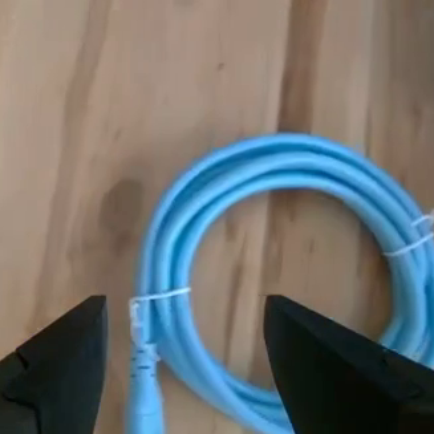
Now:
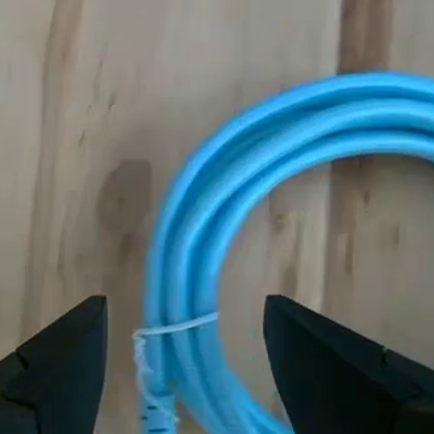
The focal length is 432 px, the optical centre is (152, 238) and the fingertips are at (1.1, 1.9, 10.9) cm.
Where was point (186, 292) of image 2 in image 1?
[168, 273]
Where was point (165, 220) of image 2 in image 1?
[155, 223]
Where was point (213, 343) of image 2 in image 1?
[185, 308]
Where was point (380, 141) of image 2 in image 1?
[303, 180]
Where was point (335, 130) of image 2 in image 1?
[274, 169]
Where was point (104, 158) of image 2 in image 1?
[108, 175]
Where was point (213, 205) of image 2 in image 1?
[188, 214]
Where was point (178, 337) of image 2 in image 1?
[161, 303]
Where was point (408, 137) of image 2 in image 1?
[322, 179]
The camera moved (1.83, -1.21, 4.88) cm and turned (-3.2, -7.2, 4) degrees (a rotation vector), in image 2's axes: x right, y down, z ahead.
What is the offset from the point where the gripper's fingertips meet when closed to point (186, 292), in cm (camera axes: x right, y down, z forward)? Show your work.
In image 1: (168, 273)
Lens distortion: small
Corrected for the turn = (168, 273) rotated by (3.2, 7.2, -4) degrees = (224, 246)
Shift in y = 246 − 292 = -46 px
Pixels from centre = 246 − 238 = 8 px
Depth = (focal length × move down − pixels from centre × move ahead) / shift = (432 × (-1.21) − 8 × 4.88) / (-46) = (-522.72 − 39.04) / (-46) = -561.76 / (-46) = 12.2 cm
Right of the camera = (x − centre x) × depth / focal length = (186 − 152) × 12.2 / 432 = 1.0 cm
Down from the camera = (y − centre y) × depth / focal length = (292 − 238) × 12.2 / 432 = 1.5 cm
Offset = (right, down, depth) − fingertips = (1.0, 1.5, 12.2) − (1.1, 1.9, 10.9) = (-0.1, -0.4, 1.3) cm
Would closing now pinch that exact spot? maybe
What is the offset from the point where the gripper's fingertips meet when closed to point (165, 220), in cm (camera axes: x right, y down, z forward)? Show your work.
In image 1: (155, 223)
Lens distortion: small
Corrected for the turn = (155, 223) rotated by (3.2, 7.2, -4) degrees = (208, 196)
Shift in x = 208 − 165 = 43 px
Pixels from centre = 208 − 152 = 56 px
Depth = (focal length × move right − pixels from centre × move ahead) / shift = (432 × 1.83 − 56 × 4.88) / 43 = (790.56 − 273.28) / 43 = 517.28 / 43 = 12.0 cm
Right of the camera = (x − centre x) × depth / focal length = (165 − 152) × 12.0 / 432 = 0.4 cm
Down from the camera = (y − centre y) × depth / focal length = (220 − 238) × 12.0 / 432 = -0.5 cm
Offset = (right, down, depth) − fingertips = (0.4, -0.5, 12.0) − (1.1, 1.9, 10.9) = (-0.7, -2.4, 1.1) cm
Would closing now pinch that exact spot? no
